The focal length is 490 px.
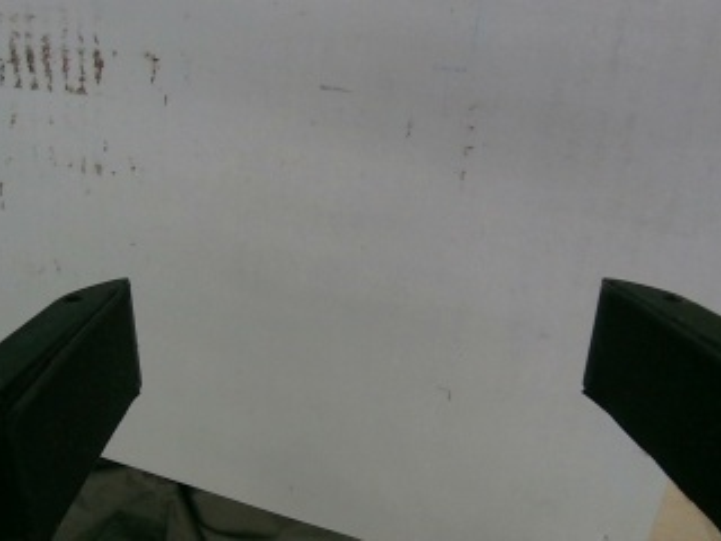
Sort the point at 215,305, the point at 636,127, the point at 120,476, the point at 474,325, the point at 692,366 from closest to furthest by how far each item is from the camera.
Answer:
the point at 692,366, the point at 636,127, the point at 474,325, the point at 215,305, the point at 120,476

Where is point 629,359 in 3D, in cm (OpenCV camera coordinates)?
(4.7, 1.6, 9.0)

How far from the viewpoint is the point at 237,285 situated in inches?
10.18

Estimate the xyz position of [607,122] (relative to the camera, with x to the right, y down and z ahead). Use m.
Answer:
(0.101, -0.061, 0.212)

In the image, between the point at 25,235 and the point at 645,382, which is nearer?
the point at 645,382

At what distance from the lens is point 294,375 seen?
0.862ft

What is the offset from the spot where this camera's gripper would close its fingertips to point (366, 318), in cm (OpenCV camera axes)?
(0.4, 1.8, 13.6)

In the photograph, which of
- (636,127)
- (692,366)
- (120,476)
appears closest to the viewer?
(692,366)

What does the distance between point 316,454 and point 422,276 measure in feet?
0.384

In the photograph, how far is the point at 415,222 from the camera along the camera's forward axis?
23.4cm

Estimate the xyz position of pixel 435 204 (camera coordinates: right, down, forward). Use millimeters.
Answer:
(34, -31, 231)

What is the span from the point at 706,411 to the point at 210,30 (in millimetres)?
244

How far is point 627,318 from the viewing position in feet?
0.295

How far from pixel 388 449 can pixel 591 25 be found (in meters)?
0.216

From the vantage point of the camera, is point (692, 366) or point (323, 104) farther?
point (323, 104)

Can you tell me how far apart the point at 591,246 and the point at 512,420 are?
90mm

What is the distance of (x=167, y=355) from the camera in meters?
0.276

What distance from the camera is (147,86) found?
24.6 cm

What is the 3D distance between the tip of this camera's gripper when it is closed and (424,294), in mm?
132

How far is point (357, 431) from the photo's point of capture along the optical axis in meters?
0.262

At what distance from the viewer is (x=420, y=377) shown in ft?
0.818

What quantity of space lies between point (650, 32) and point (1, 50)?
12.74 inches

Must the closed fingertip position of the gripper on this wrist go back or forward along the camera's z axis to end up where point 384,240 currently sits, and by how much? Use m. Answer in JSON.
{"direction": "forward", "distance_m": 0.126}

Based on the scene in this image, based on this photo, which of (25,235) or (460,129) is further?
(25,235)

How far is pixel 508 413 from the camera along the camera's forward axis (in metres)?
0.244

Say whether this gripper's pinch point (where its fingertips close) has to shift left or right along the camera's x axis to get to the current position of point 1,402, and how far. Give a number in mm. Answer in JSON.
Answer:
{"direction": "left", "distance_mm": 41}

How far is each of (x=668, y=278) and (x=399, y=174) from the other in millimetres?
122
